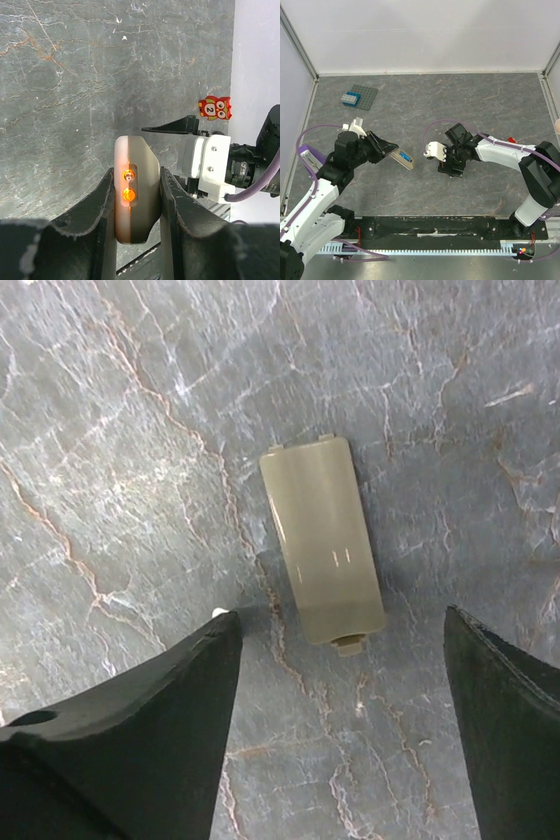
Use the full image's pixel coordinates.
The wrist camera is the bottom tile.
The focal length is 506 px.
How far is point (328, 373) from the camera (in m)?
0.126
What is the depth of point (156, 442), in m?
0.131
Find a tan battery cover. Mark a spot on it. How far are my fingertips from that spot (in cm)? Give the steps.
Where the fingertips would meet: at (341, 619), depth ≈ 14.9 cm
Tan battery cover: at (321, 535), depth ≈ 13.8 cm
Forward = object depth − fingertip depth = 13.8 − 14.9 = -1.1 cm
Right of the fingertips ≈ -0.5 cm
Down from the fingertips ≈ -2.4 cm
Straight-line distance = √(forward² + right² + down²) = √((-1.1)² + (-0.5)² + (-2.4)²) = 2.7 cm
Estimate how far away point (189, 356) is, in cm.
12.3
